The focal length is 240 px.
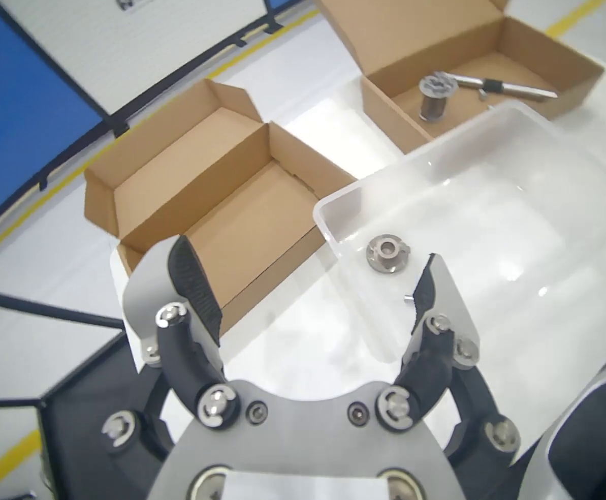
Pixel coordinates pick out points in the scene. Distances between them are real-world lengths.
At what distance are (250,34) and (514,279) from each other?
2.46 metres

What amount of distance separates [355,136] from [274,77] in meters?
1.52

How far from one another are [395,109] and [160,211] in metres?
0.40

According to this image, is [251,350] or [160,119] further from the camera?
[160,119]

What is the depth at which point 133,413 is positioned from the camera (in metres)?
0.07

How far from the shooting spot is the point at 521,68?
415mm

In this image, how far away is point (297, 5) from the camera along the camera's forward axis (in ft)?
6.22

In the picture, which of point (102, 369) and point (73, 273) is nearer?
point (102, 369)

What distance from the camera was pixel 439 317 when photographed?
0.290 ft

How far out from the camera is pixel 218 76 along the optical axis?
5.659 feet

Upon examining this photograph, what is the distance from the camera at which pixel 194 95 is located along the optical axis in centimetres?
48.6

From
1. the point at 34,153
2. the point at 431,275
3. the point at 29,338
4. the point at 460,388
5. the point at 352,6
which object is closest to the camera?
the point at 460,388

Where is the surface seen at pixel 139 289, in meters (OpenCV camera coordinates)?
(-0.062, 0.015, 0.089)

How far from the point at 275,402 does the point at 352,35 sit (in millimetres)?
528

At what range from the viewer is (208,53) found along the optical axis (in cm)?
171.2

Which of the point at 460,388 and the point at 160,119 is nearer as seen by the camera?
the point at 460,388

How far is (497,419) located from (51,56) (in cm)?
220.0

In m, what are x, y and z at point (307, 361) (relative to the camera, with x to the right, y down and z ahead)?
(0.006, 0.142, 0.311)

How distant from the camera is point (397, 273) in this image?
12.99 inches

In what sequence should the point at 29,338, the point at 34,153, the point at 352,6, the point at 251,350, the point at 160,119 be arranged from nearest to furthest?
1. the point at 251,350
2. the point at 352,6
3. the point at 160,119
4. the point at 29,338
5. the point at 34,153

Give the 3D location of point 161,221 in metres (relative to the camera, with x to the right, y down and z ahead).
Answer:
(-0.237, -0.048, 0.394)

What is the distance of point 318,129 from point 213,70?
1887 mm

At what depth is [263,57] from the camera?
66.93 inches
